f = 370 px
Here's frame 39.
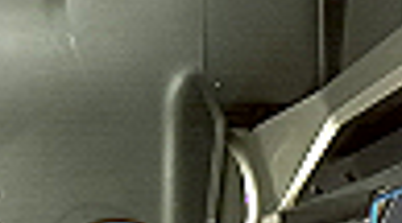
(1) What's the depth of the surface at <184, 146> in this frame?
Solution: approximately 36.0 centimeters
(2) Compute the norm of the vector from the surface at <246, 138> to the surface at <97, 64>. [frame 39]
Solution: approximately 14.3 centimeters
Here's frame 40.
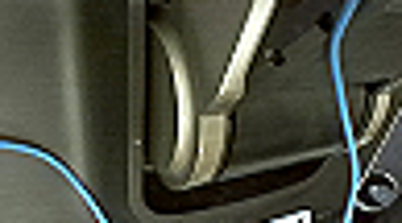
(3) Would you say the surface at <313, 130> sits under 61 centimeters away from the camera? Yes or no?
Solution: yes
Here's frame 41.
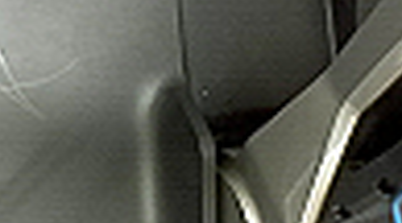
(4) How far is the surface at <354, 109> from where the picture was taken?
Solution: approximately 18.2 centimeters
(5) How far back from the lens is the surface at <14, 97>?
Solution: approximately 25.0 centimeters
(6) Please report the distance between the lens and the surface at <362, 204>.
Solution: approximately 18.5 centimeters
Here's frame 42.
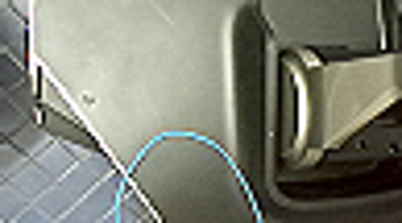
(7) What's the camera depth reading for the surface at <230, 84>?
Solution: approximately 40.5 centimeters
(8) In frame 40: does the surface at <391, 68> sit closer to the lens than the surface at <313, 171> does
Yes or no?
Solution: yes
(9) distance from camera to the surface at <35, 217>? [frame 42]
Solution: approximately 67.8 centimeters
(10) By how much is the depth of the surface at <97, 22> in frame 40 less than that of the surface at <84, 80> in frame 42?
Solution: 12.7 centimeters
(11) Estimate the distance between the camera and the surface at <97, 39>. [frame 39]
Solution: approximately 32.8 centimeters
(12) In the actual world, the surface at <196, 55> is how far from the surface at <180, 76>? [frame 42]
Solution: approximately 2.9 centimeters
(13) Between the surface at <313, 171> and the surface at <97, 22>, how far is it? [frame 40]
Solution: approximately 24.5 centimeters
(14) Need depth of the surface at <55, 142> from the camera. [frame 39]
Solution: approximately 32.2 centimeters
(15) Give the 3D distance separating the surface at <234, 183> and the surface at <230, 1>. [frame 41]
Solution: approximately 17.9 centimeters
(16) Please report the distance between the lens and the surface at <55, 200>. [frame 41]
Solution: approximately 26.1 centimeters
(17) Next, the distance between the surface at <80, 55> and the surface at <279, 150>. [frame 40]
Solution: approximately 14.9 centimeters
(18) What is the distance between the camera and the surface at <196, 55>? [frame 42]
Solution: approximately 40.0 centimeters
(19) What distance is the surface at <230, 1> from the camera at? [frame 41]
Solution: approximately 34.8 centimeters
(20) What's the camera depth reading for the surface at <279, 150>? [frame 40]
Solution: approximately 25.4 centimeters
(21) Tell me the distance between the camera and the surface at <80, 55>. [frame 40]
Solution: approximately 26.3 centimeters
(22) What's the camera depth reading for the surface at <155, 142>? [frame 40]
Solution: approximately 25.5 centimeters
